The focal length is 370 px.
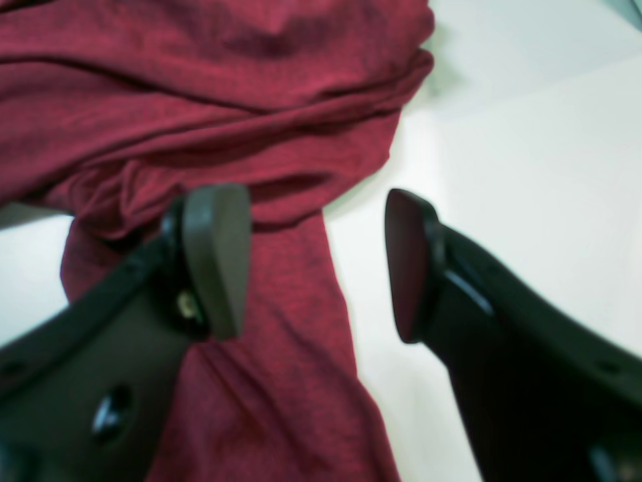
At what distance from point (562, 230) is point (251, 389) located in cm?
18.6

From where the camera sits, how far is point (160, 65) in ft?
0.750

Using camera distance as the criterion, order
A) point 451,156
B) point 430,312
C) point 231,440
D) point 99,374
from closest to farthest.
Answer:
point 99,374, point 430,312, point 231,440, point 451,156

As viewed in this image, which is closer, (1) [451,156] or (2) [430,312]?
(2) [430,312]

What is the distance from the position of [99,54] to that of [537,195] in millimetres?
279

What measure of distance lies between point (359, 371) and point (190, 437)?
8.0cm

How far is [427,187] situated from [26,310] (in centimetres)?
21.8

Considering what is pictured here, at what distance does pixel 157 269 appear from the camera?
79mm

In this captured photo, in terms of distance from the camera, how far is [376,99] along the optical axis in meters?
0.229

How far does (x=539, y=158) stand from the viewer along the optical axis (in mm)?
224

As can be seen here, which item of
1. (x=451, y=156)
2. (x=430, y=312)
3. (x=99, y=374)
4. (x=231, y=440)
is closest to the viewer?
(x=99, y=374)

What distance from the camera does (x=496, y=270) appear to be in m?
0.076

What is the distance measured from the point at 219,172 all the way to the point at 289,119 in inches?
2.06

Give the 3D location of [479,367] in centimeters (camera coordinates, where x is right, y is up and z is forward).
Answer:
(3.1, -2.5, 7.3)

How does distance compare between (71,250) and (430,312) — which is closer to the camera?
(430,312)

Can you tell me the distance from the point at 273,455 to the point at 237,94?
0.199 metres

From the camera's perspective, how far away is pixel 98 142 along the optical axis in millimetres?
207

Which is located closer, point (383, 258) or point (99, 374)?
point (99, 374)

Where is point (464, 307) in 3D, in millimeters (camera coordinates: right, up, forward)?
(30, -14, 77)

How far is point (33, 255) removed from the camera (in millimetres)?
187

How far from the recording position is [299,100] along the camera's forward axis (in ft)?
0.738

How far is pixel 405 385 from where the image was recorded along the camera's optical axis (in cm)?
17.0

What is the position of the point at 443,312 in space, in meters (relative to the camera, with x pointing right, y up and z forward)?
(0.028, -0.016, 0.085)
